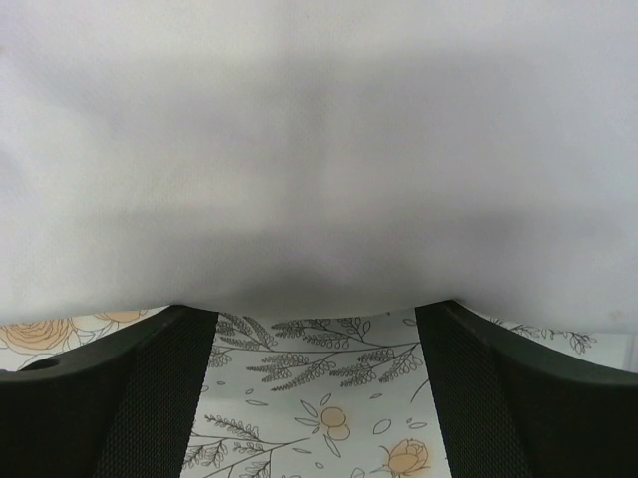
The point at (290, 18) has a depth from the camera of 0.12 meters.
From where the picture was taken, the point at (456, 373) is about 0.11 meters away.
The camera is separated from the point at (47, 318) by 0.13 meters.
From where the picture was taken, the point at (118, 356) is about 0.08 meters away.
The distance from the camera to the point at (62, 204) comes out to 0.12 meters.
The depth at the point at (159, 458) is 0.10 meters.
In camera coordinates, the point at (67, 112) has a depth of 0.12 meters.
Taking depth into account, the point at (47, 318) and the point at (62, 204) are 0.04 meters apart.
